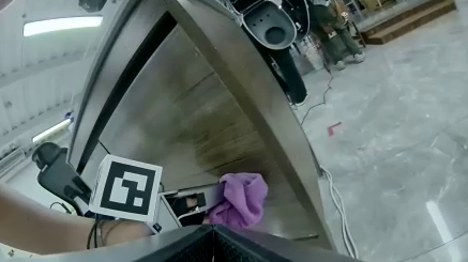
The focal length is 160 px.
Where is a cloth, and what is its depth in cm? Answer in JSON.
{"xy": [239, 200], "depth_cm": 23.0}
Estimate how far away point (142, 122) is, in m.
0.287
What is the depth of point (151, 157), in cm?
33.3
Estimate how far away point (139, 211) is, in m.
0.154
